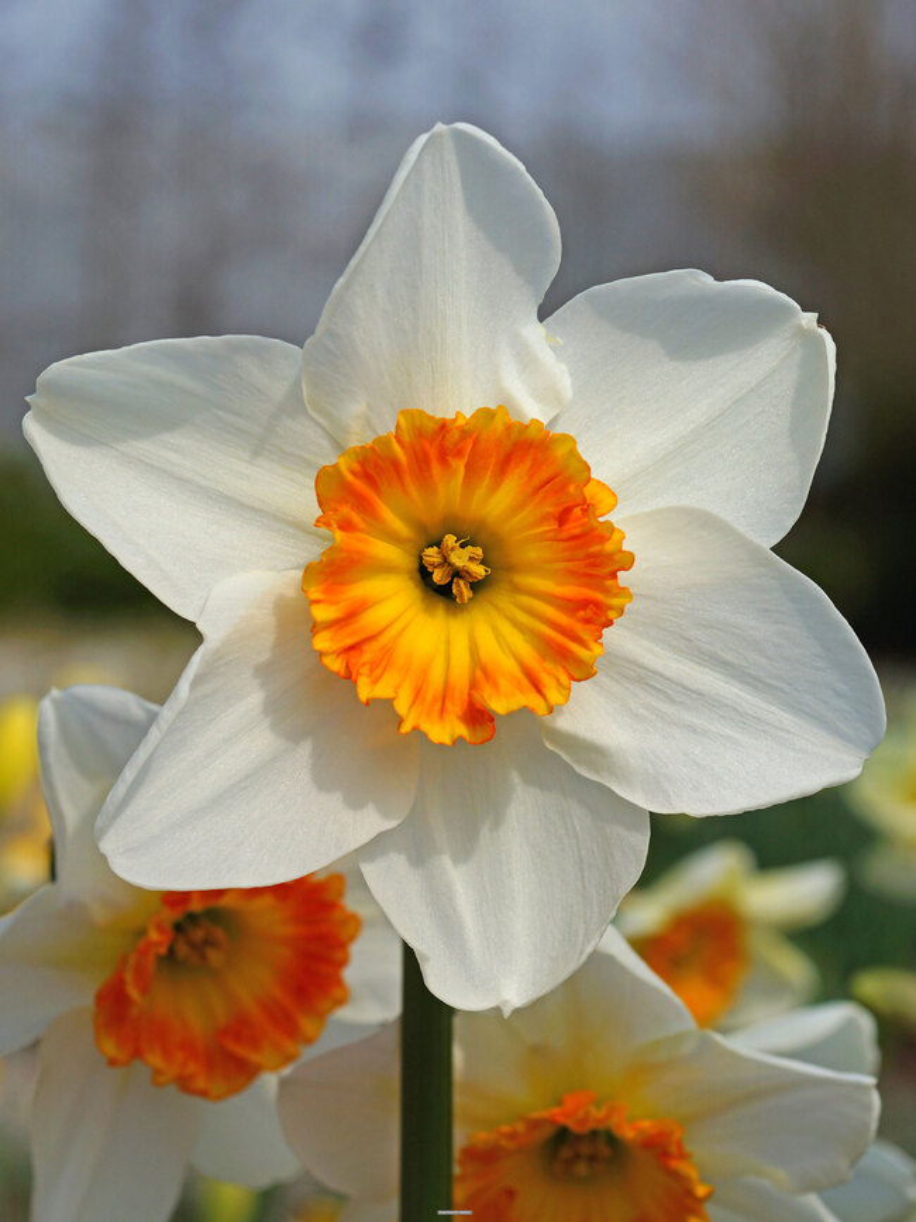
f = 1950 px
What's the z-distance of the star-shaped petal arrangement at <526, 603> from the camera, in millimeters? Roughly is fine. Leave out the unit.

230

How wide does the white petal at <719, 678> measure, in millimeters? Roughly is fine. Leave out the unit.

32

the star-shaped petal arrangement at <526, 603>, width
I need it in millimeters. Roughly is fine. Leave out the unit.

95

